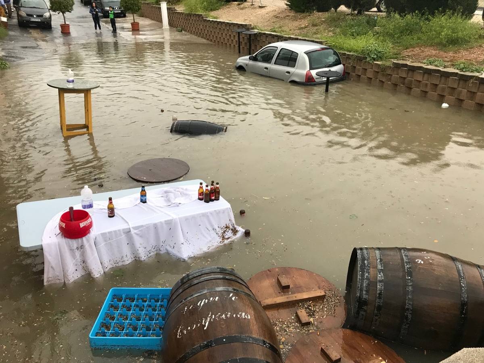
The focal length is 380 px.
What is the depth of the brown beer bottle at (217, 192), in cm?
514.1
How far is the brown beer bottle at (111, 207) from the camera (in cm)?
460.2
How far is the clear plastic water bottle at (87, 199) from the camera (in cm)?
457.8
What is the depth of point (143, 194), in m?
4.926
